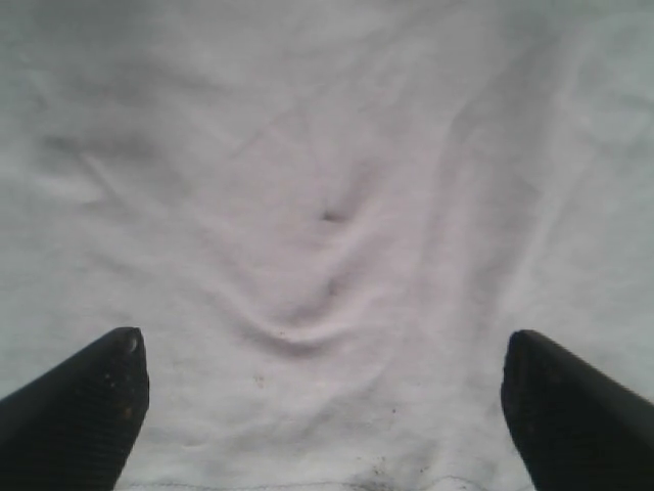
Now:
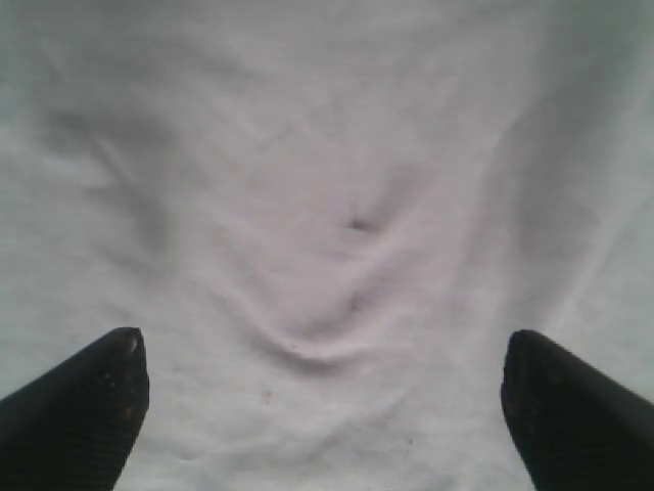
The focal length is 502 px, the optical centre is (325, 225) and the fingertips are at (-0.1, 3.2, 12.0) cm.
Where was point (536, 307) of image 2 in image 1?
[495, 278]
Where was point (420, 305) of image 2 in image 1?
[391, 285]
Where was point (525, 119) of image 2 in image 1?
[470, 109]
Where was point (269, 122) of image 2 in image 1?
[241, 129]
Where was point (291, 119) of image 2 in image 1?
[261, 125]
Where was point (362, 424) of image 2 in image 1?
[348, 399]
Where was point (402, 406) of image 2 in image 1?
[383, 379]
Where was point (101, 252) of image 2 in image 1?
[96, 260]
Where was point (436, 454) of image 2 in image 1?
[418, 420]
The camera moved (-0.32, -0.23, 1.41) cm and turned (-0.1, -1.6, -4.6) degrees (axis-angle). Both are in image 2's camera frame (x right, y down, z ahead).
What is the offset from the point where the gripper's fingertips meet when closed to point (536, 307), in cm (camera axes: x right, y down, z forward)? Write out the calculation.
Same point in image 1: (495, 278)
Lens distortion: small
With the camera's turn undone = (495, 278) rotated by (0.1, 1.6, 4.6) degrees = (506, 292)
Parallax in x = 506 − 536 = -30 px
Pixels from centre = 506 − 325 = 181 px
Depth = (focal length × move right − pixels from centre × move ahead) ÷ parallax = (502 × (-0.32) − 181 × 1.41) ÷ (-30) = (-160.64 − 255.21) ÷ (-30) = -415.85 ÷ (-30) = 13.9 cm
Right of the camera = (x − centre x) × depth ÷ focal length = (536 − 325) × 13.9 ÷ 502 = 5.8 cm
Down from the camera = (y − centre y) × depth ÷ focal length = (307 − 225) × 13.9 ÷ 502 = 2.3 cm
From the fingertips = (right, down, depth) − fingertips = (5.8, 2.3, 13.9) − (-0.1, 3.2, 12.0) = (5.9, -0.9, 1.9) cm
If I closed now, would that point be between the fingertips? no
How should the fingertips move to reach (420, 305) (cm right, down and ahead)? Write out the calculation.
Same point in image 1: (391, 285)
Lens distortion: small
With the camera's turn undone = (391, 285) rotated by (0.1, 1.6, 4.6) degrees = (400, 290)
Parallax in x = 400 − 420 = -20 px
Pixels from centre = 400 − 325 = 75 px
Depth = (focal length × move right − pixels from centre × move ahead) ÷ parallax = (502 × (-0.32) − 75 × 1.41) ÷ (-20) = (-160.64 − 105.75) ÷ (-20) = -266.39 ÷ (-20) = 13.3 cm
Right of the camera = (x − centre x) × depth ÷ focal length = (420 − 325) × 13.3 ÷ 502 = 2.5 cm
Down from the camera = (y − centre y) × depth ÷ focal length = (305 − 225) × 13.3 ÷ 502 = 2.1 cm
From the fingertips = (right, down, depth) − fingertips = (2.5, 2.1, 13.3) − (-0.1, 3.2, 12.0) = (2.6, -1.1, 1.3) cm
If I closed now, would that point be between the fingertips? no
